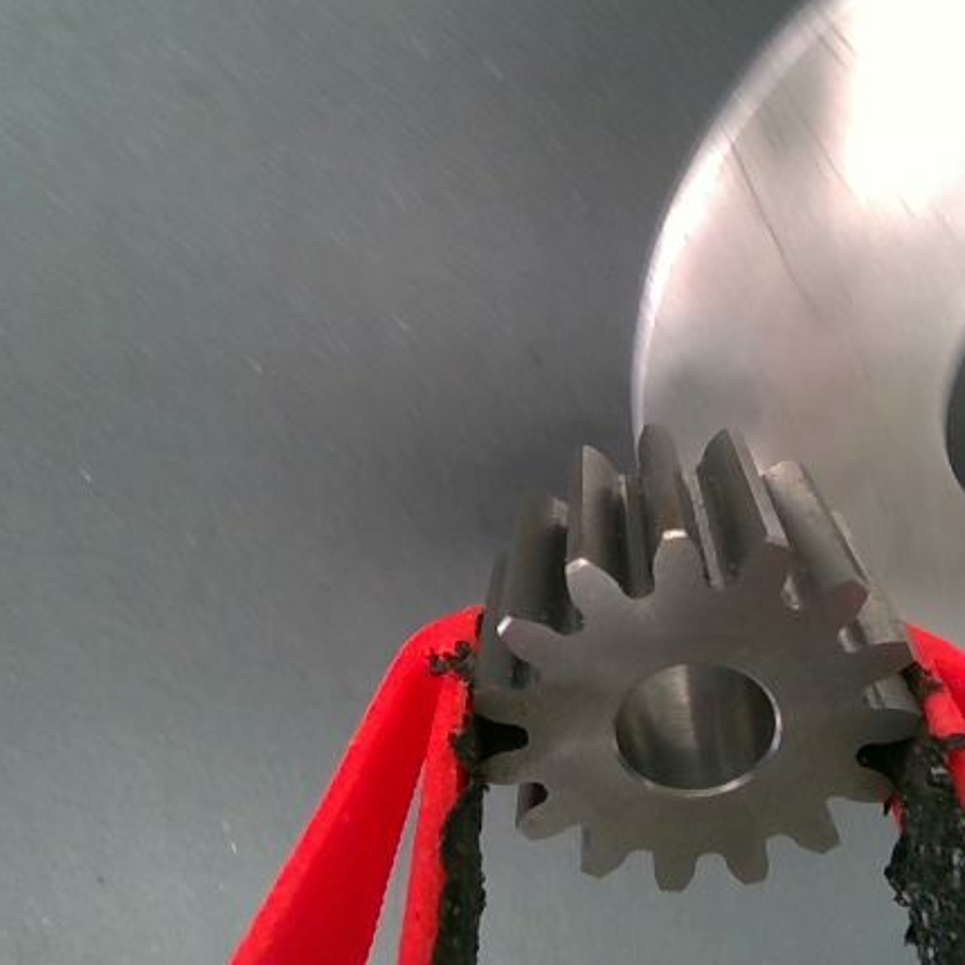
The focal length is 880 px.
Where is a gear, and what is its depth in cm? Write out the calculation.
Position in the image: (696, 660)
Edge pixels: (498, 782), (851, 557)
Apparent size = √((851 - 498)² + (782 - 557)²) = 419 px
Real size ≈ 3.9 cm
Distance from the camera = focal length · real size / apparent size = 880 · 3.9 / 419 = 8.2 cm
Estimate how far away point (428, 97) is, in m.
0.113
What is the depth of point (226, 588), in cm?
14.7
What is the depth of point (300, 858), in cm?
6.4
